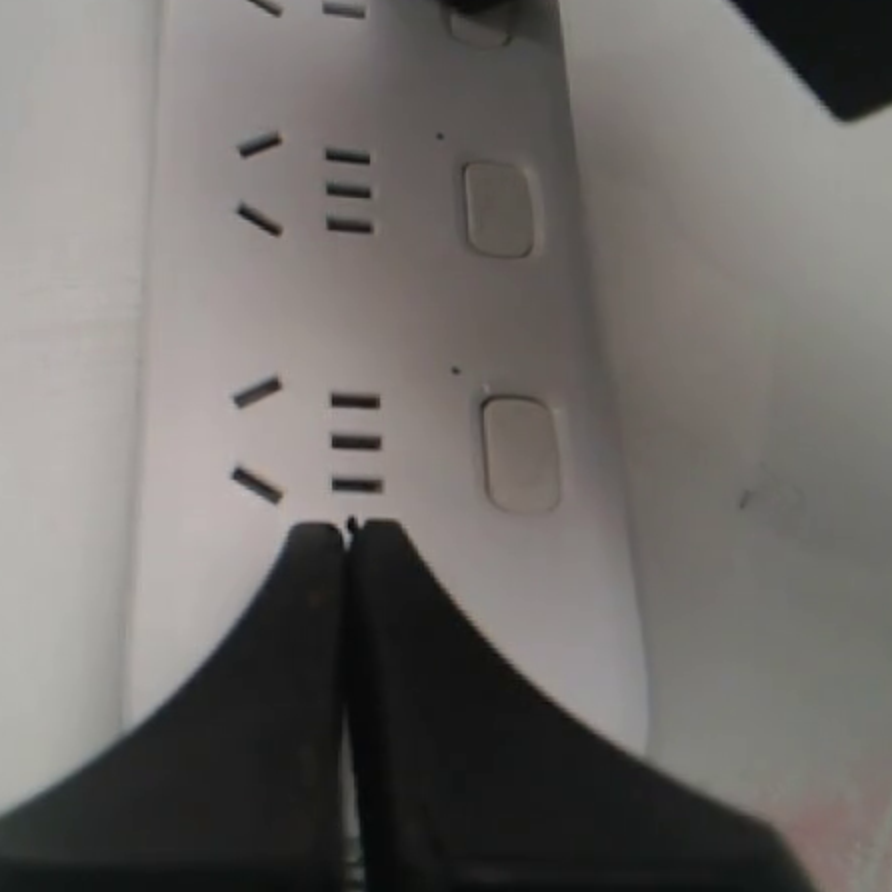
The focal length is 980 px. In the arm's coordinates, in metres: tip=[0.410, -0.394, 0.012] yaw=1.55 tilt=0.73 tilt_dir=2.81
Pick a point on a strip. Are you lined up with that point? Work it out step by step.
Strip: pixel (379, 297)
Spot straight below the gripper: (288, 650)
Error right in the picture: about 0.009 m
Error up in the picture: about 0.051 m
Picture right, in the arm's axes = (cos(yaw), sin(yaw)) = (cos(1.55), sin(1.55)) = (0.021, 1.000)
Picture up, in the arm's axes = (-sin(yaw), cos(yaw)) = (-1.000, 0.021)
Move = error right * picture right + error up * picture up = 0.009 * (0.021, 1.000) + 0.051 * (-1.000, 0.021) = (-0.051, 0.010) m
New position = tip + move = (0.410, -0.394) + (-0.051, 0.010) = (0.359, -0.384) m
Distance to move = sqrt((-0.051)^2 + 0.010^2) = 0.052 m
Lined up (within 0.02 m)? 0.052 >= 0.02, so no
